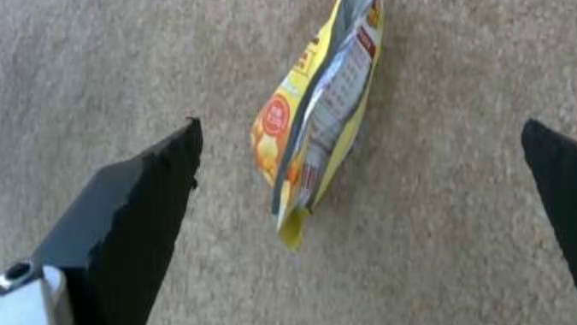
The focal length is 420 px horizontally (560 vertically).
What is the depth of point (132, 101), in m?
0.286
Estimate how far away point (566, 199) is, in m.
0.102
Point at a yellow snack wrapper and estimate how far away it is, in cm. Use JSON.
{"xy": [320, 99], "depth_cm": 17.7}
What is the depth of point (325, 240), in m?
0.216
